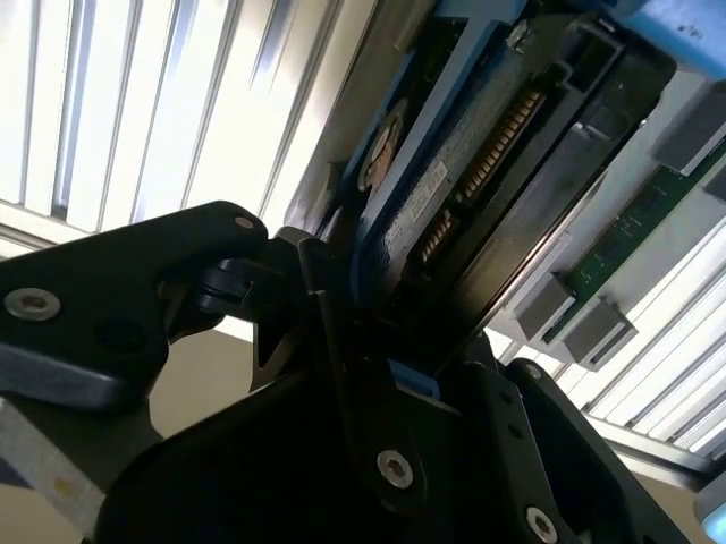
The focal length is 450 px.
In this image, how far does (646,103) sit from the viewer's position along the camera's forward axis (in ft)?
0.266

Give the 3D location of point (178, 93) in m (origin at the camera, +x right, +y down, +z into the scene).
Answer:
(-0.087, -0.084, 0.212)

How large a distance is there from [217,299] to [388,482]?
58 millimetres

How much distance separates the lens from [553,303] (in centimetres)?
24.4

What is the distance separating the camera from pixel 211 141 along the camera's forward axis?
22.3 cm

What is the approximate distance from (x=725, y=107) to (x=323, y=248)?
0.614 feet

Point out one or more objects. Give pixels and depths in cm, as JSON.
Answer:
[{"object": "disk", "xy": [454, 194], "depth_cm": 10.1}]

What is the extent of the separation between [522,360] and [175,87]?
0.634 feet

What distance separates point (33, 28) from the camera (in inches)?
7.84

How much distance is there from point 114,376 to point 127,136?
19.7cm

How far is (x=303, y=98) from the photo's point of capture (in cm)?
21.2

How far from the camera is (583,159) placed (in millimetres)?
86

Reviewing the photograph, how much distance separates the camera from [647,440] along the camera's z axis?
12.97 inches

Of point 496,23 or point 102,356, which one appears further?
point 496,23

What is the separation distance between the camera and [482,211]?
96 mm

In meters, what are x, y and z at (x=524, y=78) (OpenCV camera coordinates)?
(0.033, -0.038, 0.090)

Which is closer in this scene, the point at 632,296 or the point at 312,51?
the point at 312,51

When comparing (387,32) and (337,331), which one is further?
(387,32)
